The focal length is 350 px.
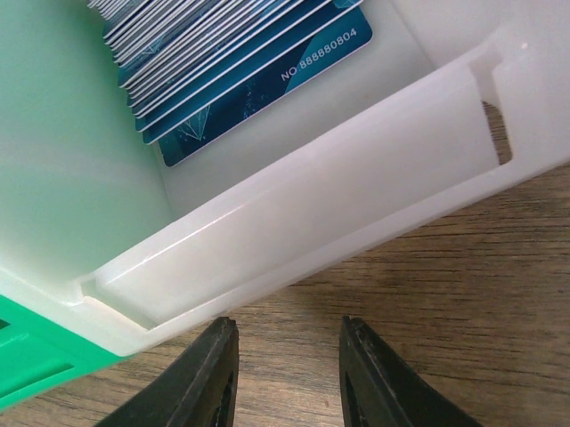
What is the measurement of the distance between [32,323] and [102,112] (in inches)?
2.64

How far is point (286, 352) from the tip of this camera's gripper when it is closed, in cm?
2.1

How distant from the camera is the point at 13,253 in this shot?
0.073 meters

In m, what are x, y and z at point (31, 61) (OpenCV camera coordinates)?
(-0.072, -0.043, 0.098)

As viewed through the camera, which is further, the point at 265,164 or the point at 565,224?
the point at 265,164

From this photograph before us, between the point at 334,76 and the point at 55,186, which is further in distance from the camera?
the point at 334,76

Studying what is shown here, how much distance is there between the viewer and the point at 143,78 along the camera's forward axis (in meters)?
0.118

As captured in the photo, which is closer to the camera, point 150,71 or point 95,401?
point 150,71

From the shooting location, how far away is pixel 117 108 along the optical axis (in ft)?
0.397

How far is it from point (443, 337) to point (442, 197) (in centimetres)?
4.6

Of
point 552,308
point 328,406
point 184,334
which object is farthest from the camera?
point 184,334

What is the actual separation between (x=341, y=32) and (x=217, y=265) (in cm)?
8.1

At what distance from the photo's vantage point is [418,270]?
99mm

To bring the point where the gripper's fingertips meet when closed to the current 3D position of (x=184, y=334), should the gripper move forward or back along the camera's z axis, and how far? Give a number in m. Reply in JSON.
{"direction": "forward", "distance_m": 0.036}

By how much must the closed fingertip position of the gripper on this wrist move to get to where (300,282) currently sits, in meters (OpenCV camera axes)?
(0.004, -0.012, 0.018)

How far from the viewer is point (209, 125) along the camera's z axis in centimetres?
12.4

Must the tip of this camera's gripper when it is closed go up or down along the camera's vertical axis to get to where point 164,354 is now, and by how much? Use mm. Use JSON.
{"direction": "down", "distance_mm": 20}

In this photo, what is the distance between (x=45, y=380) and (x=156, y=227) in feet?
0.191

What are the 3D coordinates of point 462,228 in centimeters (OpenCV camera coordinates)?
(4.9, 0.4, 9.5)

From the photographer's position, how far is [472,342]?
0.300 feet

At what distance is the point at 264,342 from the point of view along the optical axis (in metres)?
0.117

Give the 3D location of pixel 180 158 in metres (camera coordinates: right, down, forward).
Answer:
(-0.039, -0.021, 0.131)

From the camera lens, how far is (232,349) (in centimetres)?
8.8

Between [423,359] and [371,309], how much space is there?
1.9 centimetres

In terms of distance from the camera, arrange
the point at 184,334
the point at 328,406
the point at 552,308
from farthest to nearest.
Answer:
the point at 184,334
the point at 328,406
the point at 552,308

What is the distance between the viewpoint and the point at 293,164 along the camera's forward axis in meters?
0.066

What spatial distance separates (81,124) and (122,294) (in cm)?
5.5
